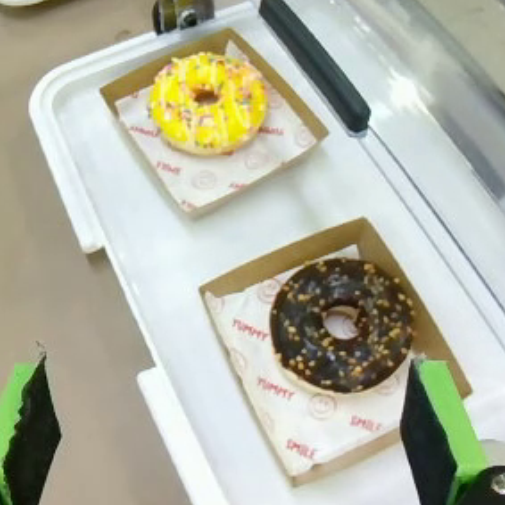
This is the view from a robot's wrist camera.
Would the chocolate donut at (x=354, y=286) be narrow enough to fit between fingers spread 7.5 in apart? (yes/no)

yes

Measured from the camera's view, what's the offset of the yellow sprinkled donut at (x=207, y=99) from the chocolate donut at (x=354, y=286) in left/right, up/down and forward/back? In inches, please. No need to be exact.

left: 4, up: 5, forward: 4

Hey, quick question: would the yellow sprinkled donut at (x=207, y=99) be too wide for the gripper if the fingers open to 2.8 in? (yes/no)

yes

